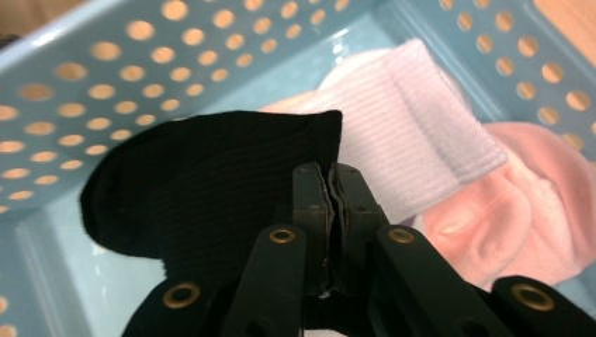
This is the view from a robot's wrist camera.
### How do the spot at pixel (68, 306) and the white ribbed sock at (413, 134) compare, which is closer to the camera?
The white ribbed sock at (413, 134) is in front.

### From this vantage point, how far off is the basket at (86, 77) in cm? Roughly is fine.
Roughly 12 cm.

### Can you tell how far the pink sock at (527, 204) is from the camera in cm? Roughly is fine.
The pink sock at (527, 204) sits about 13 cm away.

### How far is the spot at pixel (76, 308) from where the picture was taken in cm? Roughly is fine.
Approximately 16 cm.

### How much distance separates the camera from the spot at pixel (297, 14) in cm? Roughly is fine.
Somewhere near 15 cm.

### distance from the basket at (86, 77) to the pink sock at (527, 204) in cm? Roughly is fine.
Best guess: 19 cm.

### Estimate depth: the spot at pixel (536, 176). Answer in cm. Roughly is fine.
Maybe 14 cm.

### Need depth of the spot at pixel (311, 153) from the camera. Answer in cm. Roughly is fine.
Somewhere near 12 cm.

